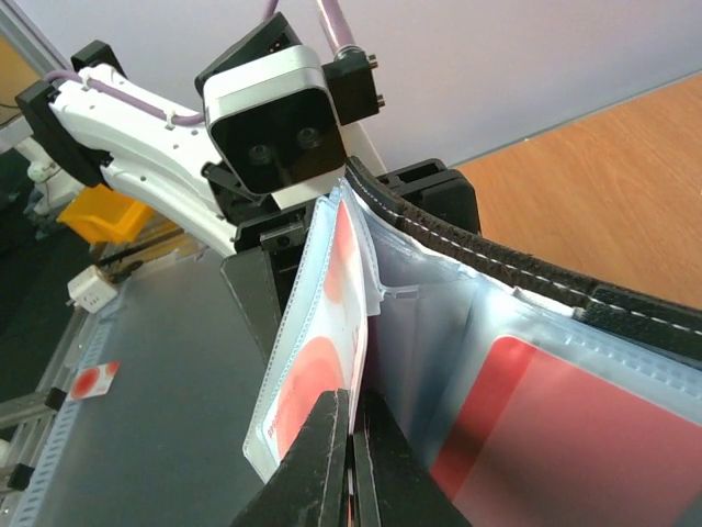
Q1. Which of the two, the spot at pixel <539, 132> or the spot at pixel <548, 430>, is further from the camera?
A1. the spot at pixel <539, 132>

Q2. Is the camera more than 1 m away from the spot at pixel <154, 401>?
A2. no

Q3. Less than 0.1 m from the camera: is that where the spot at pixel <633, 494> is?
A3. yes

Q4. What's the z-distance of the spot at pixel <517, 20> from the camera?
A4. about 0.588 m

Q5. What is the depth value of the spot at pixel <495, 200>?
A5. about 0.580 m

Q6. Compute the depth of the spot at pixel <142, 389> in camera coordinates.
A6. about 0.612 m

Q7. Kindly provide the distance between the spot at pixel <154, 401> and the spot at pixel <142, 389>.
A7. about 0.039 m

